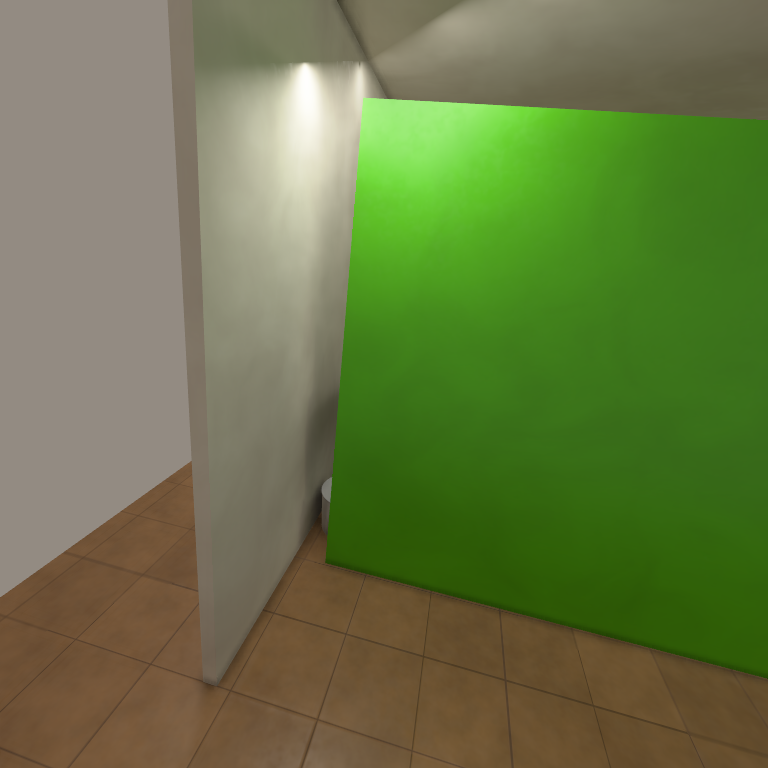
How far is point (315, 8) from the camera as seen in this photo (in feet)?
3.72

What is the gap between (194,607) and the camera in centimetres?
153.1

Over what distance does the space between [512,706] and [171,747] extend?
1.07 metres

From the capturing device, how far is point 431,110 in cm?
119.6

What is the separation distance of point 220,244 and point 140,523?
5.452ft

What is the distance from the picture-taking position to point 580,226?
120.4 centimetres

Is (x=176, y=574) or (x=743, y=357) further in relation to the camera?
(x=176, y=574)

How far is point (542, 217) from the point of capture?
1.22 m

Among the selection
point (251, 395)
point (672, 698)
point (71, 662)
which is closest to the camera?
point (251, 395)

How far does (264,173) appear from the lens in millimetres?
1024

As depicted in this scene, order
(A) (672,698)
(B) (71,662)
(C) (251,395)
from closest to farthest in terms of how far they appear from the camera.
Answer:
(C) (251,395) < (B) (71,662) < (A) (672,698)

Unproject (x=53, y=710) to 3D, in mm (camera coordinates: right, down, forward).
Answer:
(-989, 977, 1163)

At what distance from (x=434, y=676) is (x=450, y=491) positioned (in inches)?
25.25

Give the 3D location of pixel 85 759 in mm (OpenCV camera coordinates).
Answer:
(-819, 1030, 1067)

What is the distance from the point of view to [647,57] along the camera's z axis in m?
1.37

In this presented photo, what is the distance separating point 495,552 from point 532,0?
188.9cm

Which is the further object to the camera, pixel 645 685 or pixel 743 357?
pixel 645 685

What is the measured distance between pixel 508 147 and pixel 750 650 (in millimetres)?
2058

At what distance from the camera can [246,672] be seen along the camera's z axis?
1.33 meters

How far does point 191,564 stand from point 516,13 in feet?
7.84

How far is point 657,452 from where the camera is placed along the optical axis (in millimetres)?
1356

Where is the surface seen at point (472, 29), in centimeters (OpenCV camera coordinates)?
(30.3, -121.2, 132.9)

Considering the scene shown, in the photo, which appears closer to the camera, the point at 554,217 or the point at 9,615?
the point at 554,217
